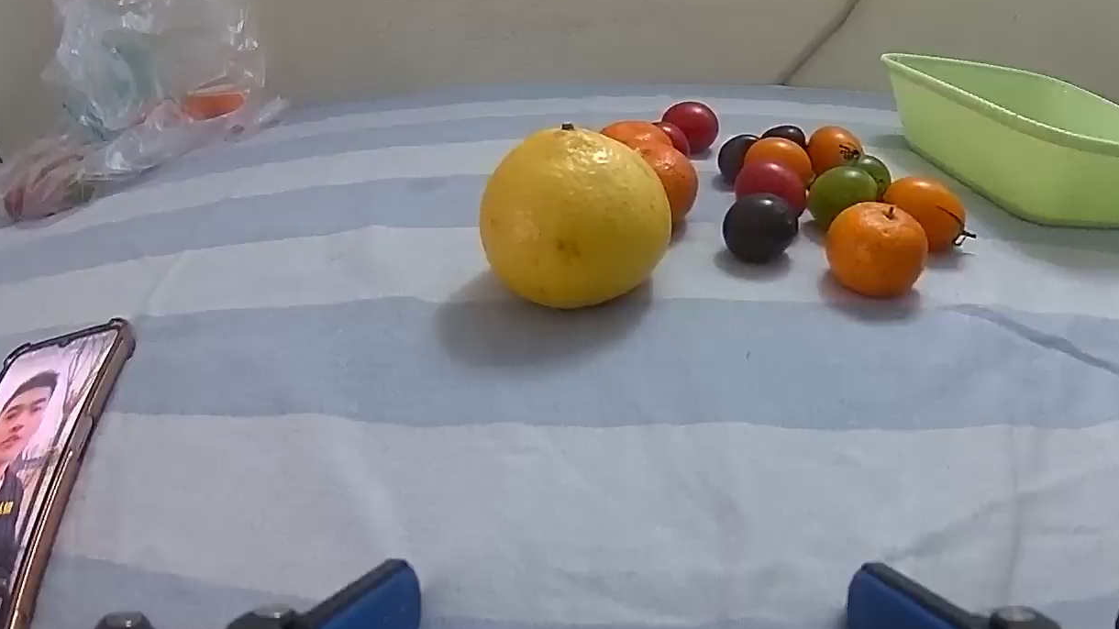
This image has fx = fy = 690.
Which lies at a shorter distance from the camera: the big yellow citrus fruit or the light green tub?
Answer: The big yellow citrus fruit.
gripper aperture needed for the big yellow citrus fruit? Round it.
Answer: 6 cm.
Which one is more distant from the lens: the striped blue cloth or the crumpled plastic bag?
Answer: The crumpled plastic bag.
